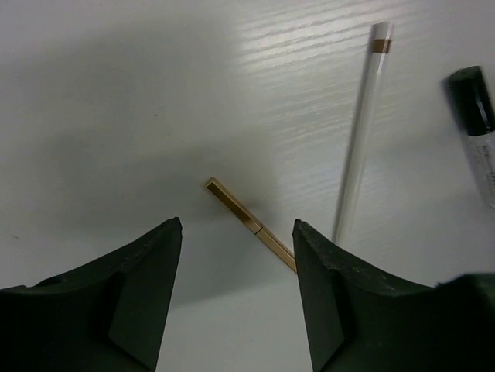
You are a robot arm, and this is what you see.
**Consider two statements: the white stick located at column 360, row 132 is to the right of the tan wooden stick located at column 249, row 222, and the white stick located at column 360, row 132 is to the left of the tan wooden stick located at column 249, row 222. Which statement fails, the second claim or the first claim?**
the second claim

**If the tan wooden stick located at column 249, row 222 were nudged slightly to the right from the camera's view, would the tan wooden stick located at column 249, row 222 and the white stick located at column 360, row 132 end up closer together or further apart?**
closer together

